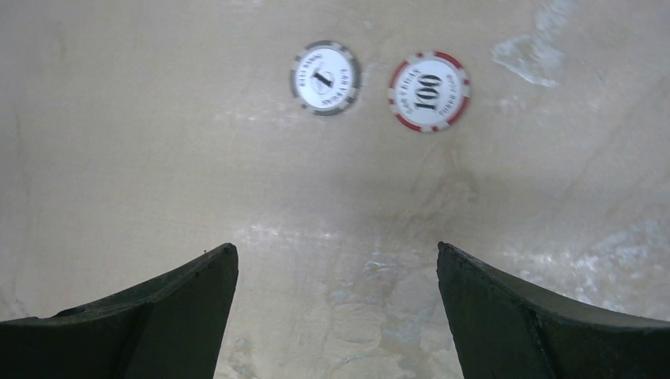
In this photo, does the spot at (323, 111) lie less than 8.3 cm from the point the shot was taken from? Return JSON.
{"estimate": false}

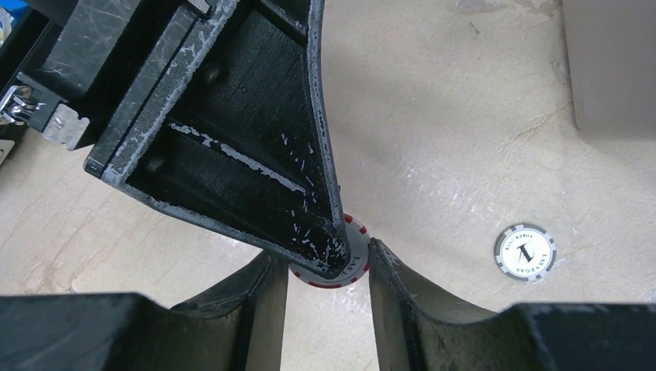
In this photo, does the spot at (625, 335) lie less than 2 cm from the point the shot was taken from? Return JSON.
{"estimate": false}

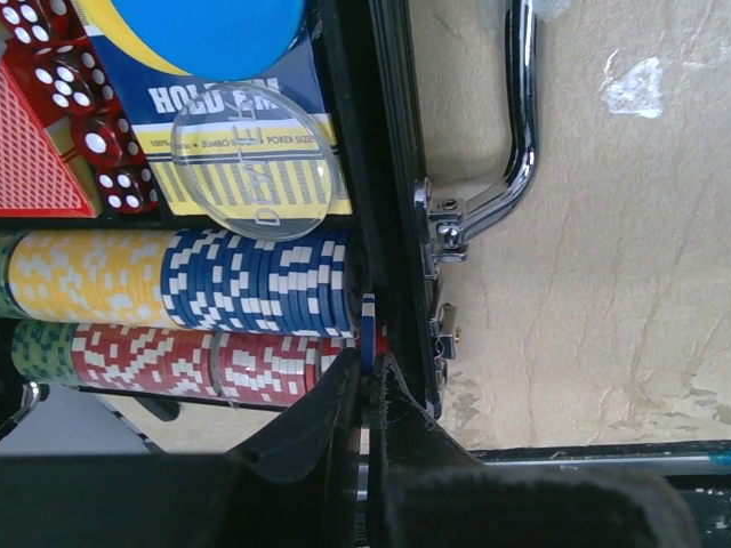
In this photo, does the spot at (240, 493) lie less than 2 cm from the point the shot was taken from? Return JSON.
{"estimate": false}

